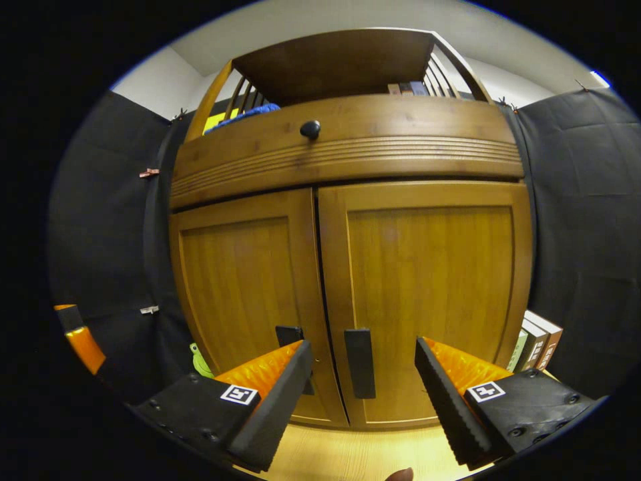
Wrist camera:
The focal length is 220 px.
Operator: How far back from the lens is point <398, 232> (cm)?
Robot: 23.5cm
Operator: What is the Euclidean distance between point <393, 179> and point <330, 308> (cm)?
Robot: 19.9cm
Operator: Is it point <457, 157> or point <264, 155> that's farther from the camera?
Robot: Point <264, 155>
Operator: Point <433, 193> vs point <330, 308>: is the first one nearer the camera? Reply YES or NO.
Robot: YES
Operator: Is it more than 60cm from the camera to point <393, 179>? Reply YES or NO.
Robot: NO
